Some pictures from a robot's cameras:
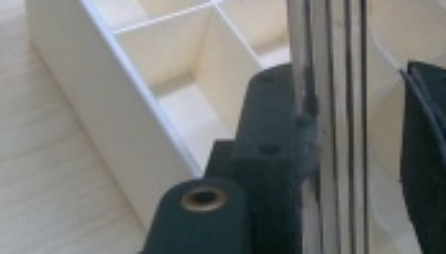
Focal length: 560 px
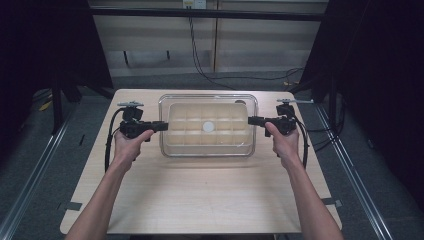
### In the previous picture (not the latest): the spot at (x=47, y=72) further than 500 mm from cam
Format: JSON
{"value": false}

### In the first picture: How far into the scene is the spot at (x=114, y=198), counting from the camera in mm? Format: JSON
{"value_mm": 223}

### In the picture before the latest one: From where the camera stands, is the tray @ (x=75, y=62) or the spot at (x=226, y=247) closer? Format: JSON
{"value": "spot at (x=226, y=247)"}

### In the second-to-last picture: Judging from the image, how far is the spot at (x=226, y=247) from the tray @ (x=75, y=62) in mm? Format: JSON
{"value_mm": 155}

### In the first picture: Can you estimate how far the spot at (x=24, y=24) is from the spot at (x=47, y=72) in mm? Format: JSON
{"value_mm": 27}

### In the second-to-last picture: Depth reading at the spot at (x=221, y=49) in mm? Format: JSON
{"value_mm": 228}

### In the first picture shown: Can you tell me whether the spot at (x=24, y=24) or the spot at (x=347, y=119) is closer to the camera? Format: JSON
{"value": "spot at (x=347, y=119)"}

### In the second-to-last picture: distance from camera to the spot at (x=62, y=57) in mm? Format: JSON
{"value_mm": 218}

